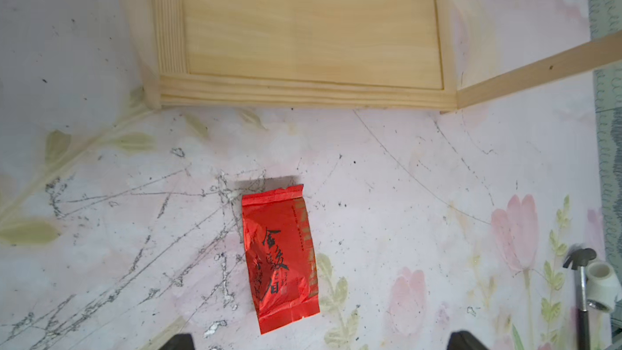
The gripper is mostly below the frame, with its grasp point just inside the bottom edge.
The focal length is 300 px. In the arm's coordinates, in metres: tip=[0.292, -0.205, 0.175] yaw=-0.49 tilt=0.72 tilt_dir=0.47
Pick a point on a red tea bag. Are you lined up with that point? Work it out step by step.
Red tea bag: pixel (278, 237)
Spot straight below the gripper: (232, 269)
Offset right in the image ≈ 0.030 m
Offset up in the image ≈ 0.024 m
Image right, in the arm's axes = (cos(yaw), sin(yaw)) = (cos(-0.49), sin(-0.49)) = (0.882, -0.471)
Image up, in the arm's axes = (-sin(yaw), cos(yaw)) = (0.471, 0.882)
Move = offset right · image right + offset up · image up = 0.030 · (0.882, -0.471) + 0.024 · (0.471, 0.882) = (0.038, 0.007) m
Target = tip + move = (0.292, -0.205) + (0.038, 0.007) = (0.330, -0.198) m
Length of the move = √(0.038² + 0.007²) = 0.039 m
Lined up (within 0.02 m)? 0.039 ≥ 0.02, so no
